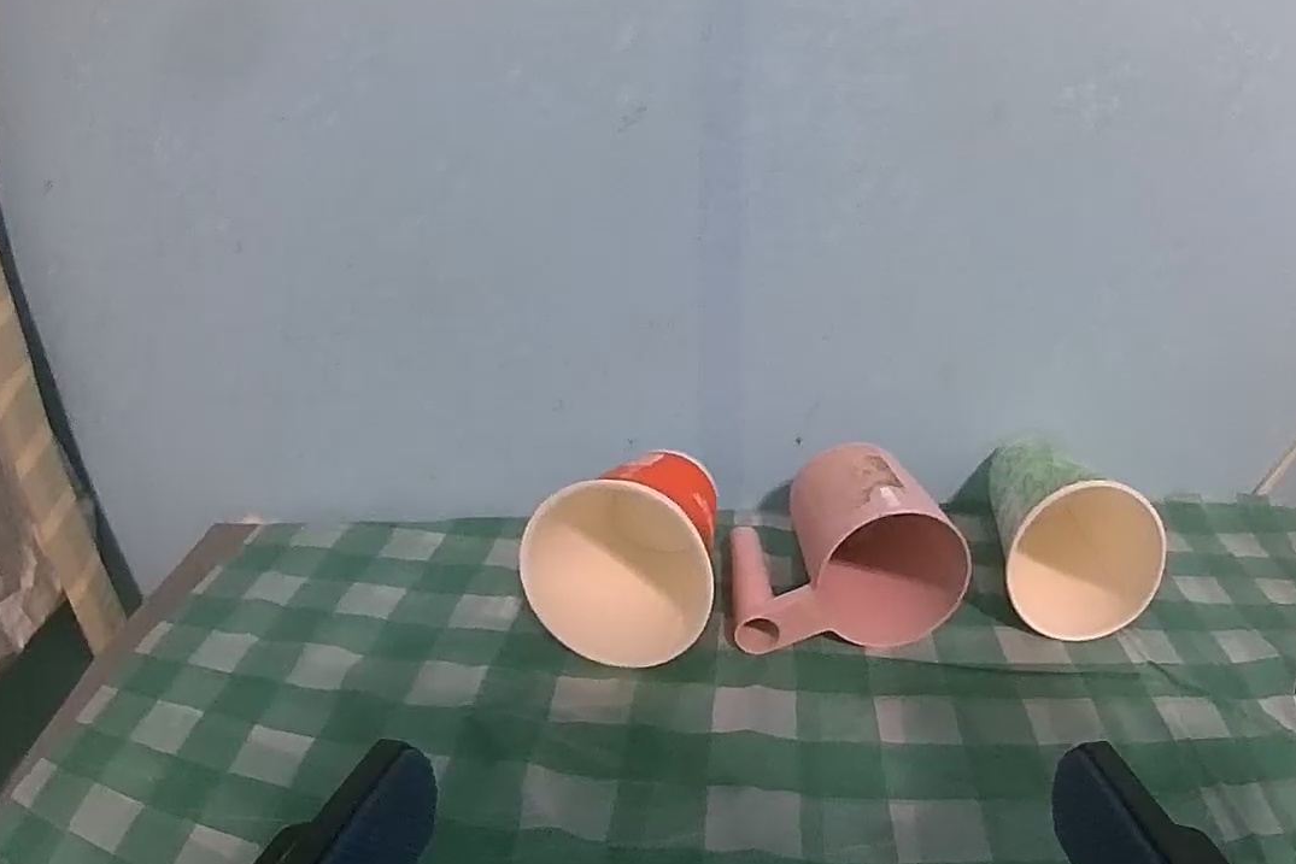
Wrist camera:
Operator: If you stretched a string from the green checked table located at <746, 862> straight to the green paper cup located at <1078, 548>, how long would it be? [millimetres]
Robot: 263 mm
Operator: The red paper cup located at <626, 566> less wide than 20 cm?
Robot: yes
